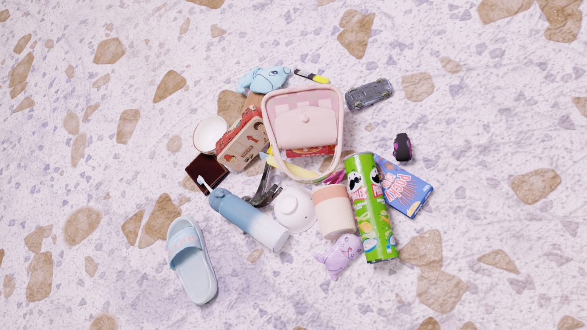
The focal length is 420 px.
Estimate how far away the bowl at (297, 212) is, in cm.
101.5
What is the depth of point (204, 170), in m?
1.181
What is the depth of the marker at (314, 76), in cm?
116.0
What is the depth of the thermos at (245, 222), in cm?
103.1
